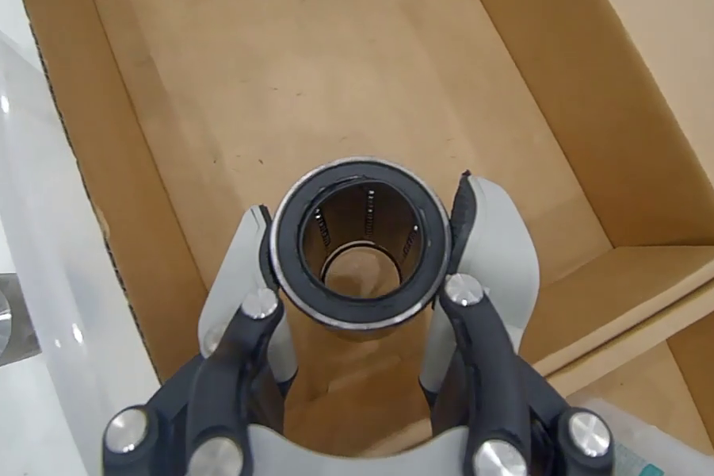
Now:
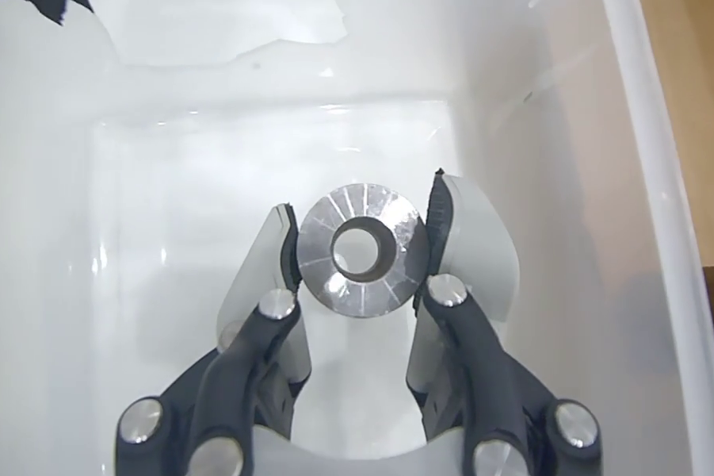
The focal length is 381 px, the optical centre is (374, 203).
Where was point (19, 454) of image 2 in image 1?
out of view
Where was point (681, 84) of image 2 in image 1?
[364, 19]
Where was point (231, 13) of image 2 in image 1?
out of view
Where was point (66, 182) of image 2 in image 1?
out of view
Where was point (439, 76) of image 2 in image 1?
hidden
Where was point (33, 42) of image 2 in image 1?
out of view
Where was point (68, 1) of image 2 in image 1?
out of view
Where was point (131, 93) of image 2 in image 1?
out of view
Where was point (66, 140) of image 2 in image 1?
out of view
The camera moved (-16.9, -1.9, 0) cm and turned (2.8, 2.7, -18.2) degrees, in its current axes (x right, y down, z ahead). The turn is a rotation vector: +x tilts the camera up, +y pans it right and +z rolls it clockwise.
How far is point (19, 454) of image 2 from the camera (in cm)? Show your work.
Same point in image 1: out of view, so can't triangulate
Depth by eye ≈ 13.8 cm
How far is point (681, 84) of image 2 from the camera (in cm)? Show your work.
Same point in image 1: (364, 19)
Lens distortion: too large to triangulate
Depth by eye ≈ 21.4 cm
